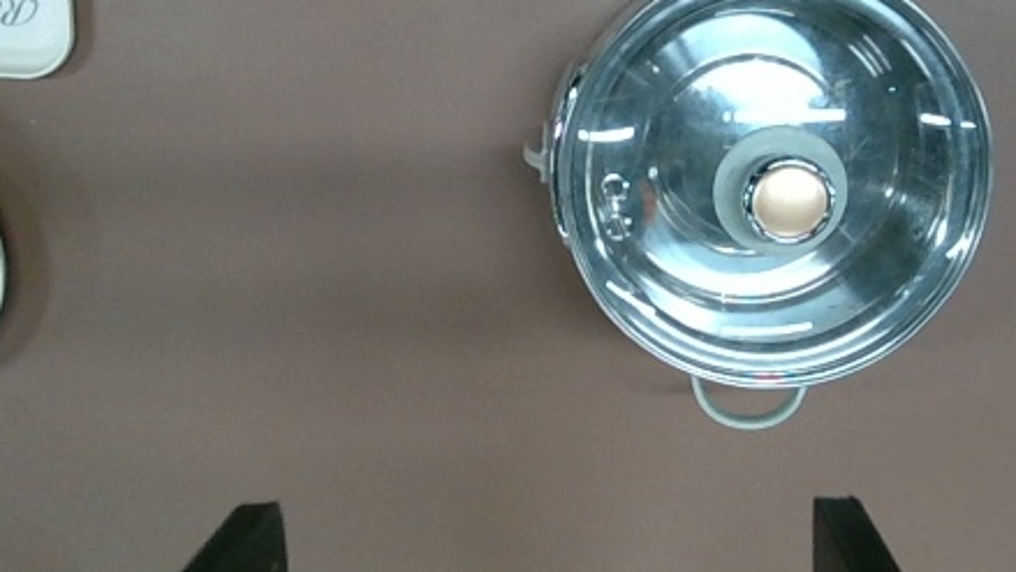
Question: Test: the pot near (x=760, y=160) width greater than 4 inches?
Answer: Yes.

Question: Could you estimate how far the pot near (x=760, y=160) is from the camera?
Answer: Approximately 0.455 metres.

